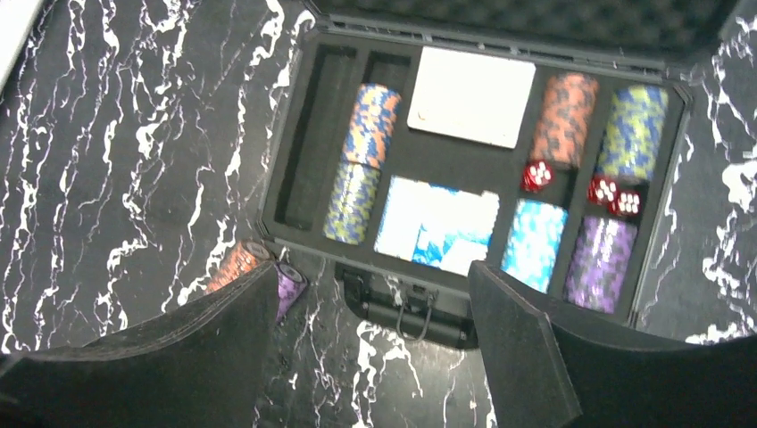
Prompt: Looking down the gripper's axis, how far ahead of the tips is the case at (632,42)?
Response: Approx. 221 millimeters.

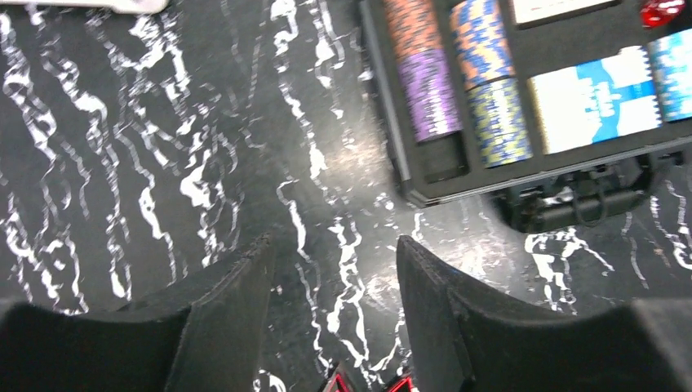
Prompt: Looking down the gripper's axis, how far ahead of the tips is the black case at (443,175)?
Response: Approx. 141 millimeters.

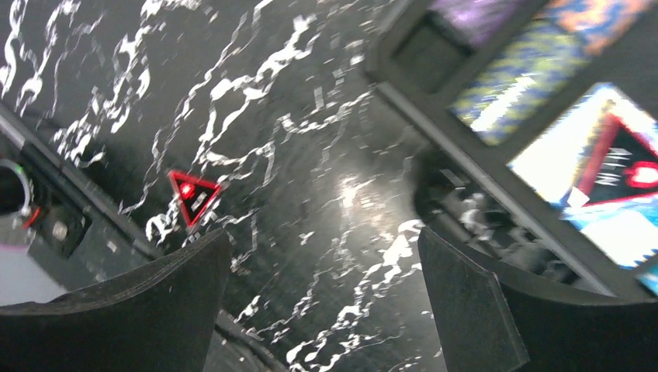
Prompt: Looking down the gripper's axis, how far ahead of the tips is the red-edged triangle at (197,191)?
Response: Approx. 139 millimeters.

